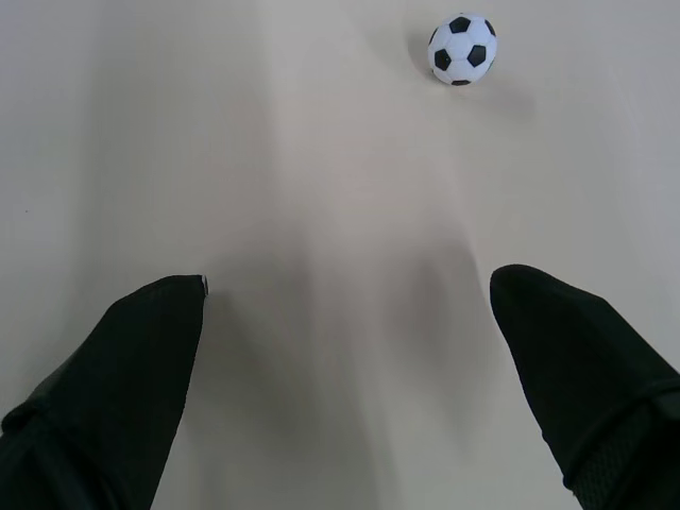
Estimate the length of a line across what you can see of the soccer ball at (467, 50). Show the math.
Actual size: about 2.0 cm
Opposite edges: (428, 45), (495, 54)
Size in the image = sqrt((495 - 428)^2 + (54 - 45)^2) = 68 px
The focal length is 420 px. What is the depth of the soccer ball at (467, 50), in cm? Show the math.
Distance = focal length * actual size / size in the image = 420 * 2.0 / 68 = 12.4 cm
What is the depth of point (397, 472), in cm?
9.9
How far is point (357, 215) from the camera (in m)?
0.116
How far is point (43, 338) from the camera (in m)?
0.092
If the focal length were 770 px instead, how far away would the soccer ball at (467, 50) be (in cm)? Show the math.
Distance = focal length * actual size / size in the image = 770 * 2.0 / 68 = 22.6 cm
